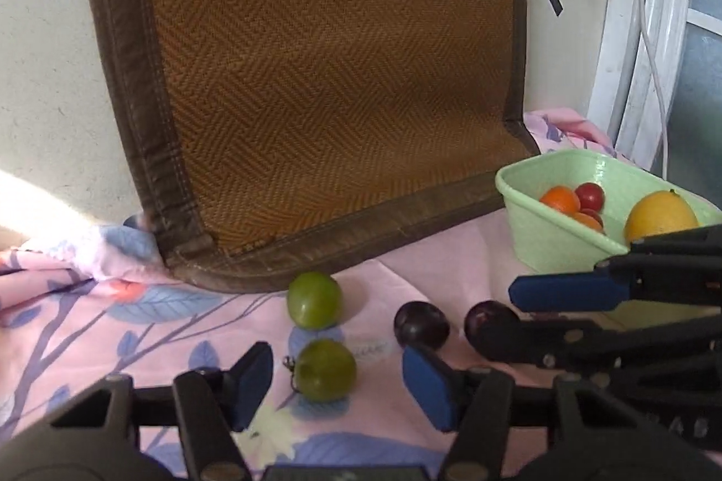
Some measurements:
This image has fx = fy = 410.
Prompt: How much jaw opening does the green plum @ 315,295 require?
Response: About 2.8 cm, judging by the image.

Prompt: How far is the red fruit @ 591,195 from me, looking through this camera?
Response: I'd estimate 30.6 cm.

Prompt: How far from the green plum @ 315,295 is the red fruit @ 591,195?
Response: About 25.8 cm.

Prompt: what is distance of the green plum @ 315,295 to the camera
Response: It's roughly 20.1 cm from the lens.

